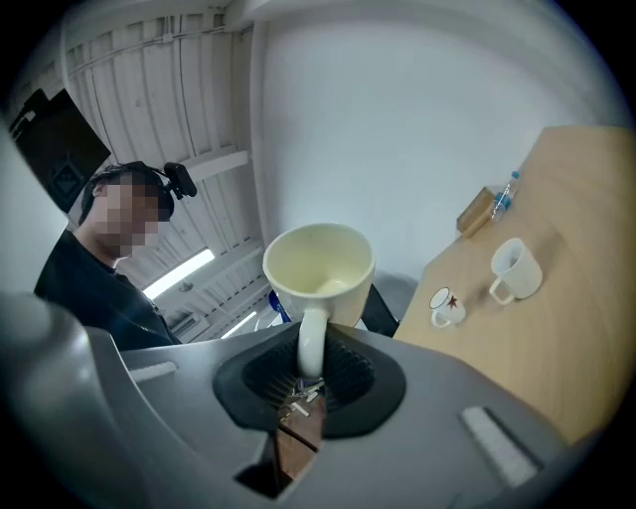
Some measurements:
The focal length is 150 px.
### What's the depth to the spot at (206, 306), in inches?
Roughly 107.3 inches.

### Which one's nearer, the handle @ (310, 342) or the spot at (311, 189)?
The handle @ (310, 342).

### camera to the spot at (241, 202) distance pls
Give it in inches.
Roughly 82.6 inches.

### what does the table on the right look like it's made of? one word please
wood

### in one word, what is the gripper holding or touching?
mug

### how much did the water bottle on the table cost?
i can't tell the bottle's price from a photo.

